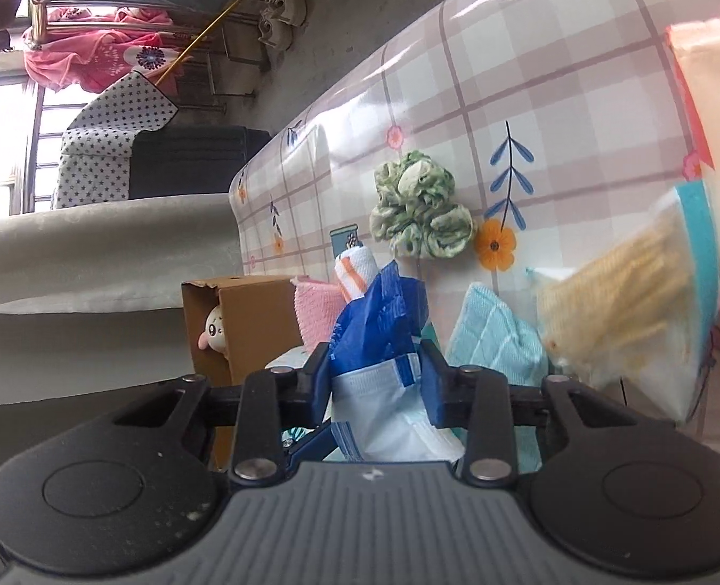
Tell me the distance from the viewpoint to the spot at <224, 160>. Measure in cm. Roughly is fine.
Roughly 137cm.

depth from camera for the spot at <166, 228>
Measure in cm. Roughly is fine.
Roughly 110cm from the viewpoint.

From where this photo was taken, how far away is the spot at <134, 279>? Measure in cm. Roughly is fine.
Somewhere near 105cm.

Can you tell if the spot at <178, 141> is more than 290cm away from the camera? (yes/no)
no

